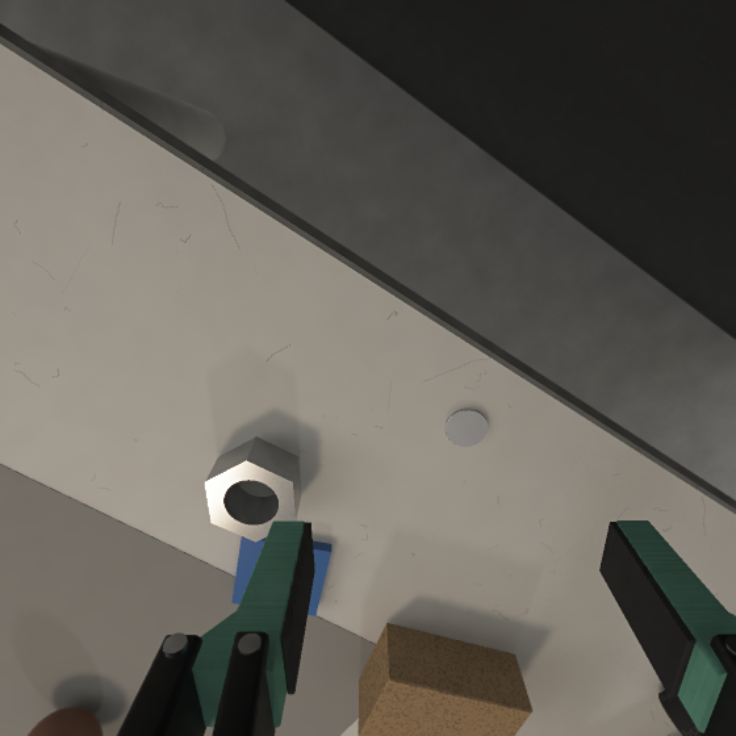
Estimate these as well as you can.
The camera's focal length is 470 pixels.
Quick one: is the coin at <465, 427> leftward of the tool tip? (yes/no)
no
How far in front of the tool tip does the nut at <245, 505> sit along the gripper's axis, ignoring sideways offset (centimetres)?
~7.7 cm
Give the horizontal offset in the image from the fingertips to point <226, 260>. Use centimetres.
left by 8.4 cm
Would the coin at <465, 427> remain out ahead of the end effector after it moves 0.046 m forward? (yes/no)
yes
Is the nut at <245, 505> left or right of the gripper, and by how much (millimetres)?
left by 86 mm
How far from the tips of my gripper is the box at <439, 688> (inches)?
~6.1 in
